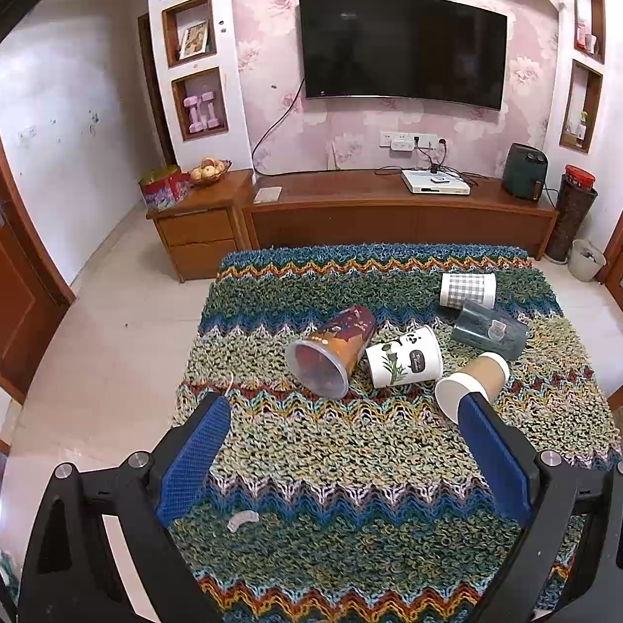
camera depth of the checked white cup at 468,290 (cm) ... 42.2
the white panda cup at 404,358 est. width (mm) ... 58
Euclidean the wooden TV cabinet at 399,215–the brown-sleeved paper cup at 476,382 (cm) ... 120.8
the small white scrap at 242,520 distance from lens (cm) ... 26.5
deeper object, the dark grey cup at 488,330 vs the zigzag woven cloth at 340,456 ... dark grey cup
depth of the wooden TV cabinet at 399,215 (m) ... 1.375
